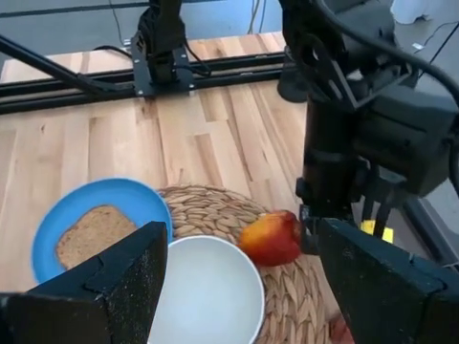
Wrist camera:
**Estimate the straight-line distance from the gripper tips to the bowl at 210,310.
[A] 19 cm
[B] 32 cm**
[B] 32 cm

**Work out how far the gripper fingertips are from the blue plate at 120,192.
[A] 43 cm
[B] 68 cm**
[A] 43 cm

